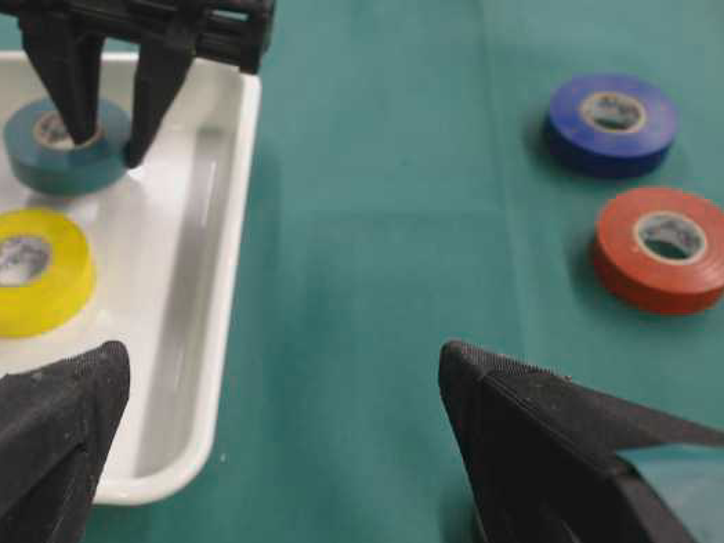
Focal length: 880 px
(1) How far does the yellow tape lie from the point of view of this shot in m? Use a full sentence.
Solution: The photo places the yellow tape at a depth of 0.466m.
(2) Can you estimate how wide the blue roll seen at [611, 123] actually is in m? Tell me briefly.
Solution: Measured across, the blue roll seen at [611, 123] comes to 0.076m.
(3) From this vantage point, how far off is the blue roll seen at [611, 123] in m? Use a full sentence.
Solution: The camera sees the blue roll seen at [611, 123] at a depth of 0.526m.
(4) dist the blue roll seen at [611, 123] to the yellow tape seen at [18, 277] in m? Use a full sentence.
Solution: distance from the blue roll seen at [611, 123] to the yellow tape seen at [18, 277] is roughly 0.356m
